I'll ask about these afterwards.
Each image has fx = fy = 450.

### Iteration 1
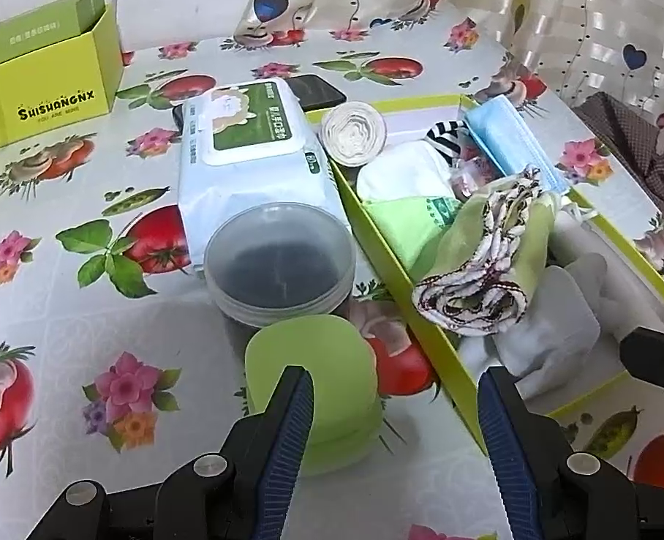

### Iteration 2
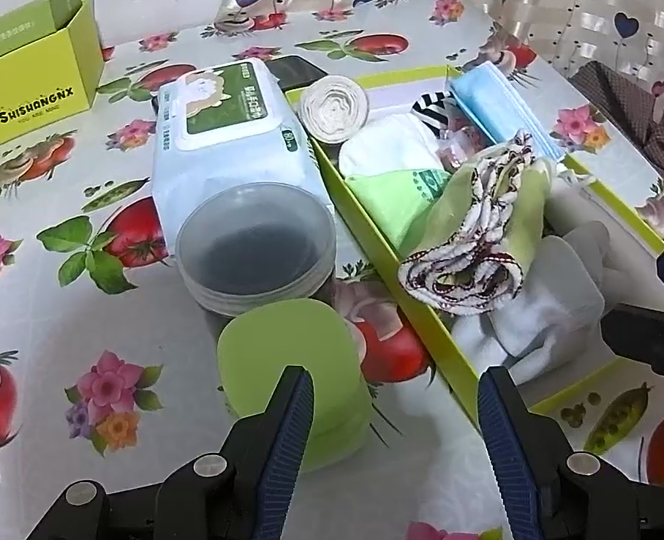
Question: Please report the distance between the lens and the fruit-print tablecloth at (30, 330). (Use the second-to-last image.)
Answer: 0.241 m.

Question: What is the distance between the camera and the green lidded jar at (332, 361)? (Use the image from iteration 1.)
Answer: 0.165 m.

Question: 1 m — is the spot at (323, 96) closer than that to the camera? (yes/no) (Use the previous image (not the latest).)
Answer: Yes.

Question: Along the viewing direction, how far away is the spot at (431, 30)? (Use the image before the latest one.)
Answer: 0.539 m.

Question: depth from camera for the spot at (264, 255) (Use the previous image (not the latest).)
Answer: 0.208 m.

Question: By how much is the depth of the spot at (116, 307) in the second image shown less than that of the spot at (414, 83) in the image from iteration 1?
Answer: 0.233 m.

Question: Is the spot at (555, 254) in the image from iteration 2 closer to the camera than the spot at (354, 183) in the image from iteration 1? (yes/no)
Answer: Yes.

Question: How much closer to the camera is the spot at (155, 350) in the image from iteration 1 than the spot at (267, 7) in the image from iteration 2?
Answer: 0.299 m.

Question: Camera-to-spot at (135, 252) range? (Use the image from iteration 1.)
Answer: 0.288 m.

